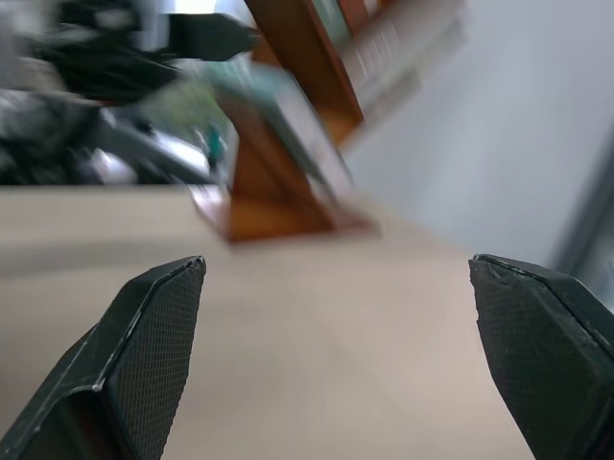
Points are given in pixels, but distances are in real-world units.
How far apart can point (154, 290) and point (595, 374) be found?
7.6 centimetres

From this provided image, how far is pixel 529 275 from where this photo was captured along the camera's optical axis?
7.7 centimetres

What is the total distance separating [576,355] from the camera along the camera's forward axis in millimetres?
62

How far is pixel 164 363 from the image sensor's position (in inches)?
2.92

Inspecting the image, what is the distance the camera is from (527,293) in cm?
7.5

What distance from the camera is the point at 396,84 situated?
0.563m

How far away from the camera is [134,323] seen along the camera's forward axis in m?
0.066

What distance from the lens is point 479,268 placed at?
0.318 feet

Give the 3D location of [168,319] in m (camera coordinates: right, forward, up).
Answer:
(-0.027, 0.078, -0.019)

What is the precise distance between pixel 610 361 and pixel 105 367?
78 mm

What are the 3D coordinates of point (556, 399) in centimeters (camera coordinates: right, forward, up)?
(4.5, 6.6, -3.0)

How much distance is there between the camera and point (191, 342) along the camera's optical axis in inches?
3.74

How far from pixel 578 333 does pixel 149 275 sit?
82 millimetres

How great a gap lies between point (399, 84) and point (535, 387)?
0.565 meters

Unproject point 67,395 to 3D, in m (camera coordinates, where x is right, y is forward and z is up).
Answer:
(-0.035, 0.056, -0.025)

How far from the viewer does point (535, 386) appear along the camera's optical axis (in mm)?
72

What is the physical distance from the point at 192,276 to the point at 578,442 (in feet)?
0.271
